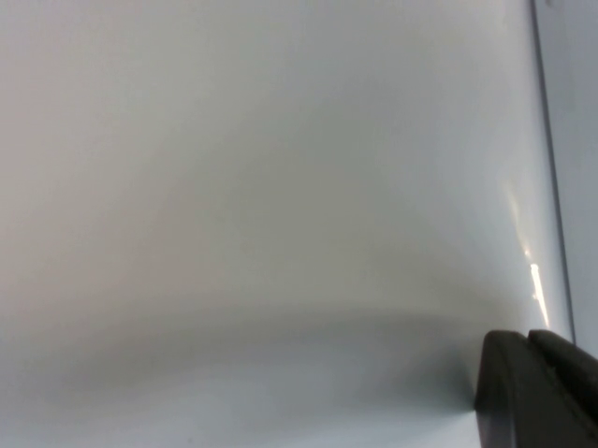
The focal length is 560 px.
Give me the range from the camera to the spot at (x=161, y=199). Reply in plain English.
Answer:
From the lens, the spot at (x=161, y=199) is about 99 mm away.
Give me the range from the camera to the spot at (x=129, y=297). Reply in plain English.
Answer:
From the lens, the spot at (x=129, y=297) is about 98 mm away.
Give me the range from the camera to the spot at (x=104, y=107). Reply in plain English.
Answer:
From the lens, the spot at (x=104, y=107) is about 95 mm away.
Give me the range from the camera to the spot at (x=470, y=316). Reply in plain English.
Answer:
From the lens, the spot at (x=470, y=316) is about 121 mm away.
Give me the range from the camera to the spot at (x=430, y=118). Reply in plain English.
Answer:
From the lens, the spot at (x=430, y=118) is about 115 mm away.
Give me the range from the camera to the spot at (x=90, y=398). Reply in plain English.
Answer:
From the lens, the spot at (x=90, y=398) is about 97 mm away.
